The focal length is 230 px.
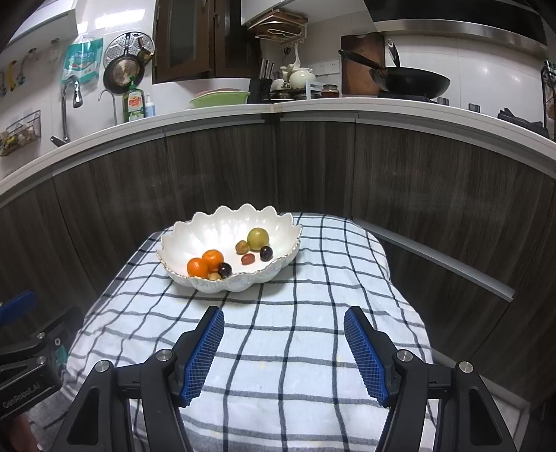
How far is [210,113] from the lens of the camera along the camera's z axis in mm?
681

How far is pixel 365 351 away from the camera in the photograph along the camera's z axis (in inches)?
3.12

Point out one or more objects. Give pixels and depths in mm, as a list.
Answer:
- white scalloped bowl [205,229]: 523 mm
- checked cloth [280,344]: 273 mm
- yellow-green round fruit [258,239]: 464 mm

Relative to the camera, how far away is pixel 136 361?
0.233m

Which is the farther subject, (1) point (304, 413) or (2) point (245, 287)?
(2) point (245, 287)

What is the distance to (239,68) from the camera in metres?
1.241

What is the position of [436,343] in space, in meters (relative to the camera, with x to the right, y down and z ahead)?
(0.529, 0.379, 0.556)

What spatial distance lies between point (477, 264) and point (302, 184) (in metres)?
0.664

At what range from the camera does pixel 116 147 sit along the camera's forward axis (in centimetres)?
53.6

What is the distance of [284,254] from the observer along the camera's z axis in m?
0.439

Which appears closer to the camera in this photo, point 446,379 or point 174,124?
point 446,379

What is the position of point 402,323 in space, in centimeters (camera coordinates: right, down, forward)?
(17.9, 13.5, 27.3)

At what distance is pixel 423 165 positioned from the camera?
1.596 ft

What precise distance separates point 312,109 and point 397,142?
0.302 m

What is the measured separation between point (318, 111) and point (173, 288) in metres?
0.666

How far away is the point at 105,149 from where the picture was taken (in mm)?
513

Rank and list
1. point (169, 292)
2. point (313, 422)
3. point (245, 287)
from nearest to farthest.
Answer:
point (313, 422), point (245, 287), point (169, 292)

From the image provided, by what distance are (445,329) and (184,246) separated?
2.548ft
